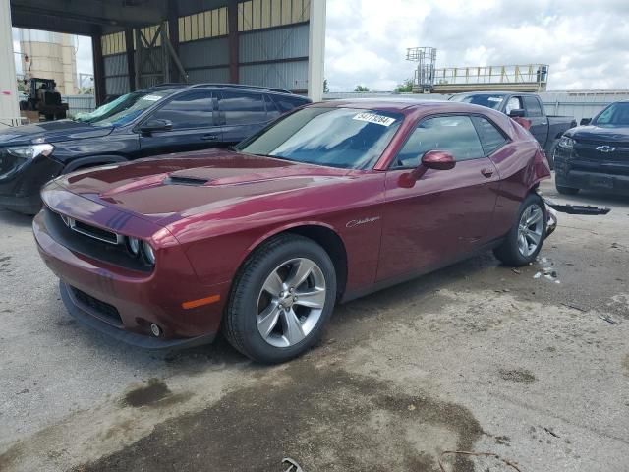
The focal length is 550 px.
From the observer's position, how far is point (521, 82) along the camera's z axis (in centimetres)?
4431

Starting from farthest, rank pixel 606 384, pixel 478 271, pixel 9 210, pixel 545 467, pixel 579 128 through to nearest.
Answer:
pixel 579 128
pixel 9 210
pixel 478 271
pixel 606 384
pixel 545 467

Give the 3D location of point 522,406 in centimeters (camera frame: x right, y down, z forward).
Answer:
(109, 89, 287)

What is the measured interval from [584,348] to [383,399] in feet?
5.20

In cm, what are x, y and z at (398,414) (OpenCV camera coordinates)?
(42, 90, 277)

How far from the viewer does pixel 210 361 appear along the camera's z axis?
3266 mm

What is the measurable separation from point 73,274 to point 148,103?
4.37 metres

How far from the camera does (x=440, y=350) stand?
138 inches

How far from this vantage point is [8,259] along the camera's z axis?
5.09m

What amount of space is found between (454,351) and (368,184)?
47.5 inches

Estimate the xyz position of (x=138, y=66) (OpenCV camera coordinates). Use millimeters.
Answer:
(-8333, -8008, 25844)

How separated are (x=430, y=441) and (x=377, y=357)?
2.82 ft

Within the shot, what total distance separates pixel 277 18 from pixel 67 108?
14133 millimetres

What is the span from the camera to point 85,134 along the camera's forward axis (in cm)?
632

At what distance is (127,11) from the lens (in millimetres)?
23125

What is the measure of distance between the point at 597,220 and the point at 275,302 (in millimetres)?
6115

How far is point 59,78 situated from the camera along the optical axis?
62.1 meters

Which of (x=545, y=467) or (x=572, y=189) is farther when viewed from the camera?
(x=572, y=189)

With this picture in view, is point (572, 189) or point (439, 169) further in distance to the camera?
point (572, 189)

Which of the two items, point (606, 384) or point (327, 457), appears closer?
point (327, 457)

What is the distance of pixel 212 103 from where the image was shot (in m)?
7.31

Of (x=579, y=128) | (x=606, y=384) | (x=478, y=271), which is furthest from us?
(x=579, y=128)

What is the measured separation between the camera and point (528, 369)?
3.29m
